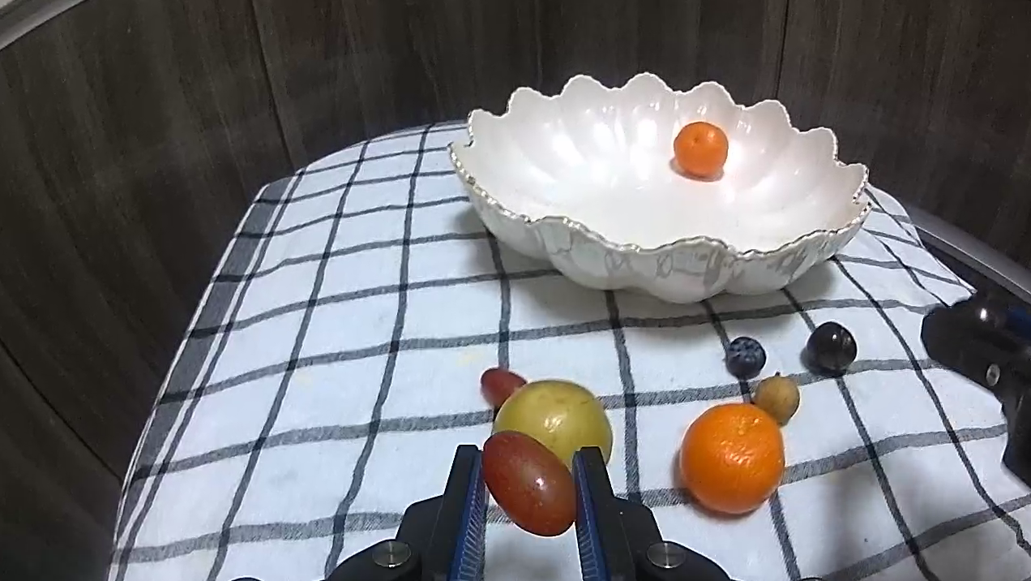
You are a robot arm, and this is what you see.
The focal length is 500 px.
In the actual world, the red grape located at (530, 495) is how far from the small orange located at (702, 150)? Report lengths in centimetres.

34.1

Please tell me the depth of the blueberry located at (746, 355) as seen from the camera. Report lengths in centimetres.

23.5

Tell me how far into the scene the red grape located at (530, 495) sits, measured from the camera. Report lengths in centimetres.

10.7

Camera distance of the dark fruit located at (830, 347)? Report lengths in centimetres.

22.5

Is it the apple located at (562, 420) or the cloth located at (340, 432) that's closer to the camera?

apple

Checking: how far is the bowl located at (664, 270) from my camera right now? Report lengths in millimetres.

227

